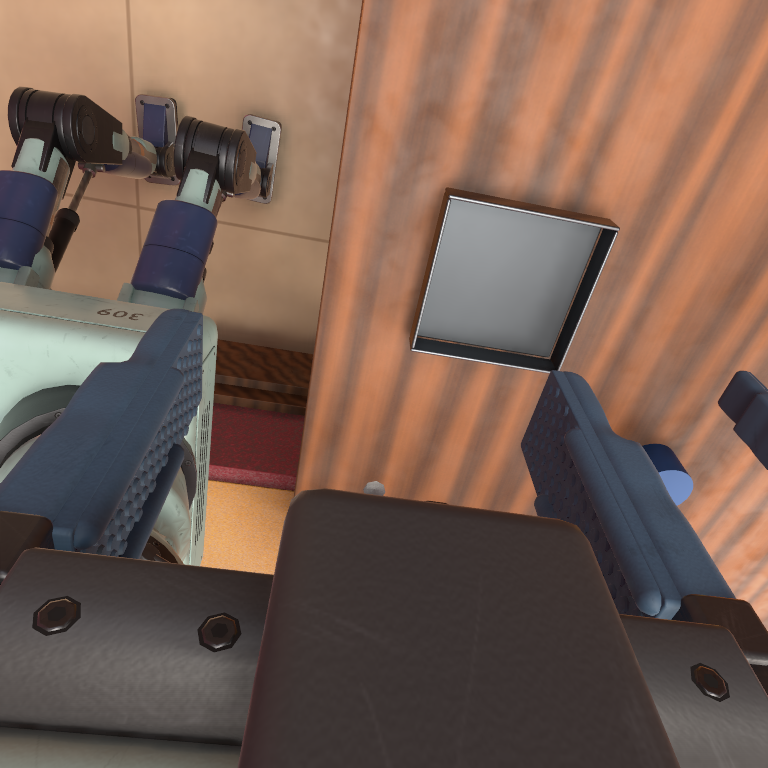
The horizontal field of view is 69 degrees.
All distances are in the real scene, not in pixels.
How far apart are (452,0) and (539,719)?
401 mm

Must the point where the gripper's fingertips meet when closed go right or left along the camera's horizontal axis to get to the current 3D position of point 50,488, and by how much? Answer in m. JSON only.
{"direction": "left", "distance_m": 0.050}

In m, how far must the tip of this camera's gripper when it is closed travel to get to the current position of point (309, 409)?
0.36

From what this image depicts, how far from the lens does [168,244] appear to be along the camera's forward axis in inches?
25.44

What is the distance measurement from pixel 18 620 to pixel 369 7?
386 millimetres

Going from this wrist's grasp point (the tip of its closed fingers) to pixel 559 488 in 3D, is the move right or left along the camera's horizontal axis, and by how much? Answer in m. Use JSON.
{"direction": "right", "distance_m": 0.046}

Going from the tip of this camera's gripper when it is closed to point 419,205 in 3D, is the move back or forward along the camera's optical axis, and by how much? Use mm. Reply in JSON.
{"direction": "forward", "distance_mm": 254}

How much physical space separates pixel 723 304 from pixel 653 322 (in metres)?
0.06

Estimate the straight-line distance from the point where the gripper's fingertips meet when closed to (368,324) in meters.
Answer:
0.31

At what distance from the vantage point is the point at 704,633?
0.08m

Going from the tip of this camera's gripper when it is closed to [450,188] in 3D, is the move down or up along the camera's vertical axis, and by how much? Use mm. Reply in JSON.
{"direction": "up", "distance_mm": 139}

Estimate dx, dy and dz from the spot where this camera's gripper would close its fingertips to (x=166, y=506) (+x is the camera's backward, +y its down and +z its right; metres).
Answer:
(-0.238, 0.087, -0.152)

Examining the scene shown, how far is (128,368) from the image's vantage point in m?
0.12

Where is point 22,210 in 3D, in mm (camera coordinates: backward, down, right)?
(-635, -197, -411)

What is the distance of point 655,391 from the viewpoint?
1.655 ft

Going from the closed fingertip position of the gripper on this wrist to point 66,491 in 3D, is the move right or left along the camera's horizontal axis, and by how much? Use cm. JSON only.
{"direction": "left", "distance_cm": 4.7}

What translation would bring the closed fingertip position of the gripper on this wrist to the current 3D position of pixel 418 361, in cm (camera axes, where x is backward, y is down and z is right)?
(-32.7, -1.9, 3.3)

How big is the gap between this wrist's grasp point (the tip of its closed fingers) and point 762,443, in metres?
0.29

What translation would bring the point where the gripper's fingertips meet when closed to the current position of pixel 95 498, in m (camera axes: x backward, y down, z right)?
(0.069, 0.018, -0.043)

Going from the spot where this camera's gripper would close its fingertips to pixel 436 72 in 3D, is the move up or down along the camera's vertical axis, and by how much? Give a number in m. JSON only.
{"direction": "up", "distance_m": 0.204}
